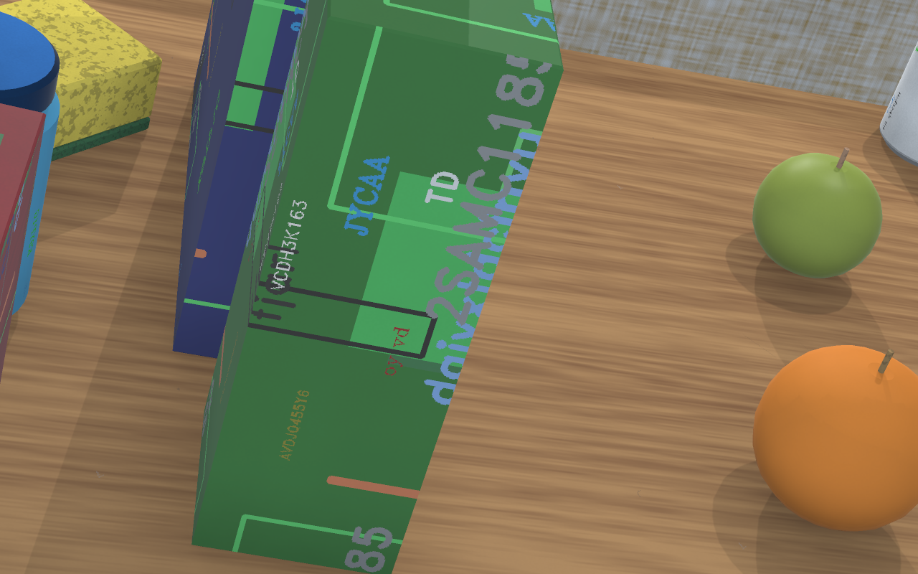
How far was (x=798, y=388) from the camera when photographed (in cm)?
74.6

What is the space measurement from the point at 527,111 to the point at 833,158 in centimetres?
36.6

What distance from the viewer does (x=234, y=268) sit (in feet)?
2.397

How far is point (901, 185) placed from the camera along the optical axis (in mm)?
1023

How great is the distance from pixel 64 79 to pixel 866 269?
391mm

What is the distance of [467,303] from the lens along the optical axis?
2.018 feet

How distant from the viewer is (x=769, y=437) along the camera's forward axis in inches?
29.54

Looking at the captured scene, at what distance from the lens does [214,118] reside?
2.465ft

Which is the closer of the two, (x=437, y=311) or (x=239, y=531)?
(x=437, y=311)

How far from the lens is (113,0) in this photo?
0.959 metres

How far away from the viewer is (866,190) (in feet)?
2.942

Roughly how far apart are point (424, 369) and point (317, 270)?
0.169 feet

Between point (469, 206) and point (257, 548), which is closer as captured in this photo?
point (469, 206)

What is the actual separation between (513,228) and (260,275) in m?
0.296

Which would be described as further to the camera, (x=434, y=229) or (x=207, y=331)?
(x=207, y=331)

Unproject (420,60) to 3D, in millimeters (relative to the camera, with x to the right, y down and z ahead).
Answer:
(-11, -65, 563)

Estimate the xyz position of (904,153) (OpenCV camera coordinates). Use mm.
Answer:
(237, -71, 1041)

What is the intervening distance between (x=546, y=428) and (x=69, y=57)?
259mm

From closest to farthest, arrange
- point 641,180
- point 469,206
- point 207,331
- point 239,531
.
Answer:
point 469,206 < point 239,531 < point 207,331 < point 641,180

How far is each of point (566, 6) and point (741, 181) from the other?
436 millimetres

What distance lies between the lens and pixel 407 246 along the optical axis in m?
0.601

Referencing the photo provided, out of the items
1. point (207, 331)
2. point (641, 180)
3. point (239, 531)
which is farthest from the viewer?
point (641, 180)

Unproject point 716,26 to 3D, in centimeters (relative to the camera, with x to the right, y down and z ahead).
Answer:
(18.6, -18.8, 141.2)
